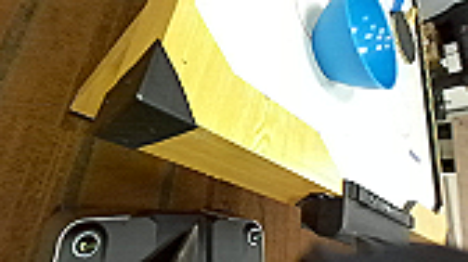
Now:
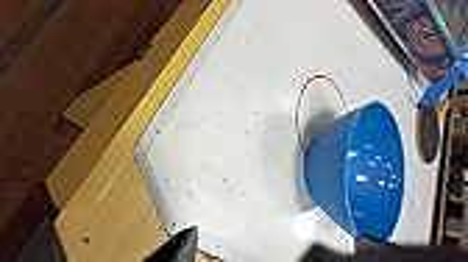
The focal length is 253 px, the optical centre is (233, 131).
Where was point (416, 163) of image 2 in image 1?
[401, 64]
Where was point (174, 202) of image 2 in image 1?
[229, 55]
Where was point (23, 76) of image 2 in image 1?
[22, 81]
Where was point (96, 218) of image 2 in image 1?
[186, 47]
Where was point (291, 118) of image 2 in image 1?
[293, 6]
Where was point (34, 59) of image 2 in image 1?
[28, 64]
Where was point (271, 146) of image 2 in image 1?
[285, 26]
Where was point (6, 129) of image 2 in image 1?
[20, 134]
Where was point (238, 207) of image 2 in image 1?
[274, 70]
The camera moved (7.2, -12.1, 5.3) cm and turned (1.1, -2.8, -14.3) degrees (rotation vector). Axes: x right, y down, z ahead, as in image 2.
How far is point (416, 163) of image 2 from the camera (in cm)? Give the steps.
Same point in image 1: (401, 64)
Lens distortion: small
Without the rotation = (401, 64) rotated by (-1.1, 2.8, 14.3) degrees = (430, 113)
Disparity in y = 113 - 163 = -50 px
Pixels from centre = 113 - 131 = -18 px
Depth = (focal length * move down - pixels from centre * move ahead) / disparity = (253 * (-12.1) - (-18) * 5.3) / (-50) = (-3061.3 - (-95.4)) / (-50) = -2965.9 / (-50) = 59.3 cm
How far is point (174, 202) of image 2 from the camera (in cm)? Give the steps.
Same point in image 1: (229, 55)
Lens distortion: small
Without the rotation = (229, 55) rotated by (-1.1, 2.8, 14.3) degrees = (259, 63)
Disparity in y = 63 - 202 = -139 px
Pixels from centre = 63 - 131 = -68 px
Depth = (focal length * move down - pixels from centre * move ahead) / disparity = (253 * (-12.1) - (-68) * 5.3) / (-139) = (-3061.3 - (-360.4)) / (-139) = -2700.9 / (-139) = 19.4 cm
